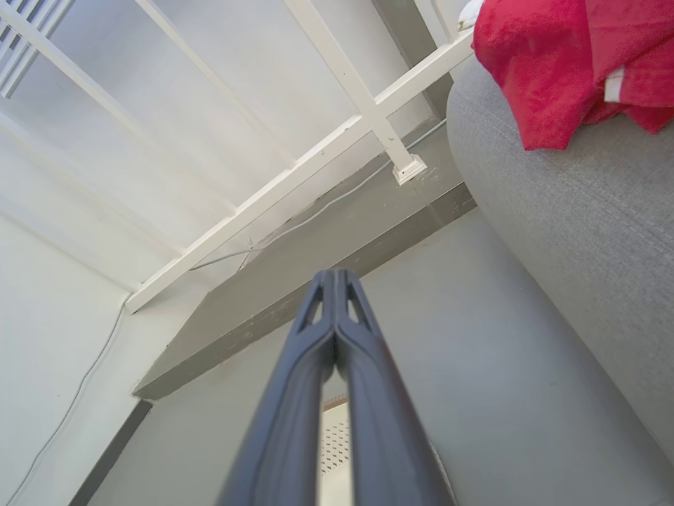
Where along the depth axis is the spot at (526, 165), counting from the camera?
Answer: 296 mm
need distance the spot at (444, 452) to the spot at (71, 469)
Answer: 1066 mm
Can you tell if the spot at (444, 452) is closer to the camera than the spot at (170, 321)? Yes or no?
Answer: yes
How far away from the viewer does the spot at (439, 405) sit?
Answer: 526 mm
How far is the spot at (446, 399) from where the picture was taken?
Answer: 525 mm
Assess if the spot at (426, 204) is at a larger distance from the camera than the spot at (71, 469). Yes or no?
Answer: no
